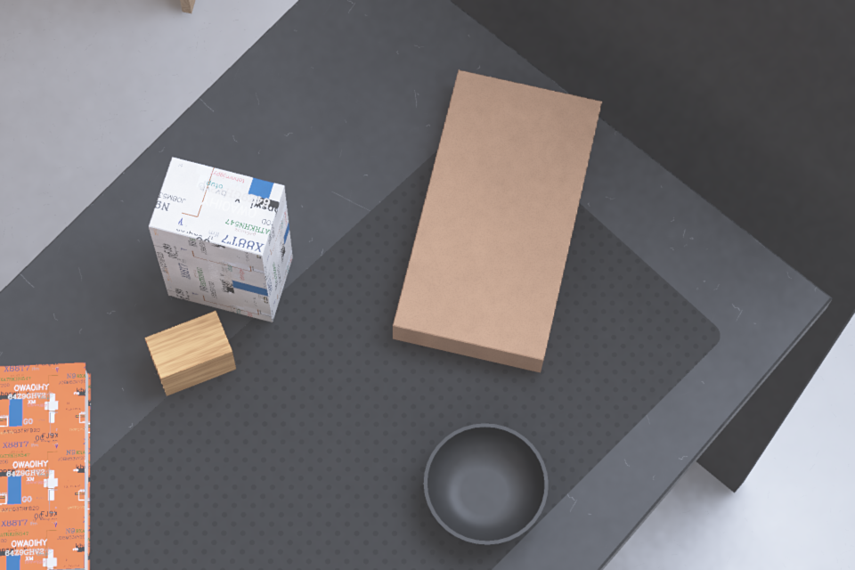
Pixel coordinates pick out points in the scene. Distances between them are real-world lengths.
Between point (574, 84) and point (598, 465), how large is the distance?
1.642 ft

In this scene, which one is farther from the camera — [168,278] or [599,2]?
[599,2]

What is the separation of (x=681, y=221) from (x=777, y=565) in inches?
38.21

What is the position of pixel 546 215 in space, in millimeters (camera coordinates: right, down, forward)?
(103, -61, 1730)

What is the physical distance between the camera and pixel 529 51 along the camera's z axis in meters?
2.053

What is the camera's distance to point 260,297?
1.674 meters

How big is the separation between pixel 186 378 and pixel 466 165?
0.308 metres

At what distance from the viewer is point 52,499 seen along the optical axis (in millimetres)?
1636

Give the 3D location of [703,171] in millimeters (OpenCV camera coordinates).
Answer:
(274, -113, 1977)

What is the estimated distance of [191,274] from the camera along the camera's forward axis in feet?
5.466

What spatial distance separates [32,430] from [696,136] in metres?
0.703

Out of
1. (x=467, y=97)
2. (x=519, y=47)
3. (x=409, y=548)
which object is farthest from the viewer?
(x=519, y=47)

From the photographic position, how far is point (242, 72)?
181.1 cm

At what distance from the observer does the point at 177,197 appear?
5.228 feet

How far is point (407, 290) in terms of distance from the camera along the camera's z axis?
1702 mm

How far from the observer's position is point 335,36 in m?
1.826

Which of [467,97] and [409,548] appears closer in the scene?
[409,548]
